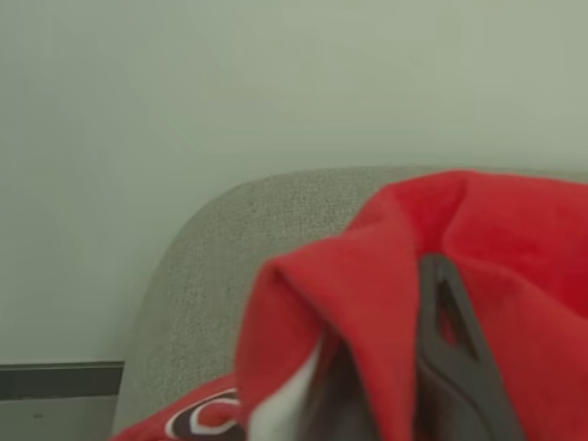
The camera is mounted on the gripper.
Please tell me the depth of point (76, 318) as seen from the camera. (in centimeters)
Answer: 54.6 centimeters
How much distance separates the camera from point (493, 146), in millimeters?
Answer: 392 millimeters
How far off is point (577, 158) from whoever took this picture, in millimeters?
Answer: 389 millimeters
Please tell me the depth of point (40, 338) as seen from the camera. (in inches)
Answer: 22.3 inches
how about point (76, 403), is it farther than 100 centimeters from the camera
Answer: no
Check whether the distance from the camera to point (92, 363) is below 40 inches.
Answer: yes
